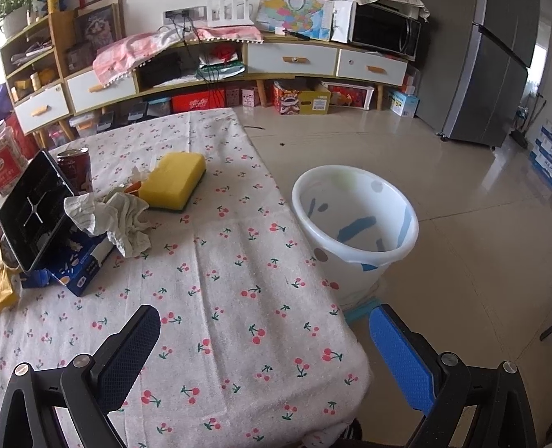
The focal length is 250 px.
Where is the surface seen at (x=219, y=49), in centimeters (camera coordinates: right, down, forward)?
(-27.6, -89.3, 104.1)

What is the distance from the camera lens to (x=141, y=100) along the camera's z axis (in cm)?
105.4

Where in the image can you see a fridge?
(498, 53)

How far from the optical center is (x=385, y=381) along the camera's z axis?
0.44 metres

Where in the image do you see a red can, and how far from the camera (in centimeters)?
(76,166), 23.8 centimeters

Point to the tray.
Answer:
(37, 215)

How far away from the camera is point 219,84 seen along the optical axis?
1.16 metres

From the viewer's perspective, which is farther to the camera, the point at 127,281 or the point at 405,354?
the point at 127,281

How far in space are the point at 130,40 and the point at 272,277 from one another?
134.1cm

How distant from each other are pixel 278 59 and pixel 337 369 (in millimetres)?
1286

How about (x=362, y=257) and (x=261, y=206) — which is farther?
(x=261, y=206)

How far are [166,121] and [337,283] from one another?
0.44 metres

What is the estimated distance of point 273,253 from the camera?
26.6 centimetres

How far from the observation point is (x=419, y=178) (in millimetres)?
951

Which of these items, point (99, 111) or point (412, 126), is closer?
point (99, 111)

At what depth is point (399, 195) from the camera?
0.36 metres

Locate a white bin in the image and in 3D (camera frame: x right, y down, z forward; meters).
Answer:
(354, 225), at (0.149, 0.003, 0.462)

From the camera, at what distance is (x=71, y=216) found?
0.604 ft

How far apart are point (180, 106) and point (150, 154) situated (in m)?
0.97

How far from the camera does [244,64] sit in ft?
3.41

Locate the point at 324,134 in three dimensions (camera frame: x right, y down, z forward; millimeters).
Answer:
(227, -420, 1112)
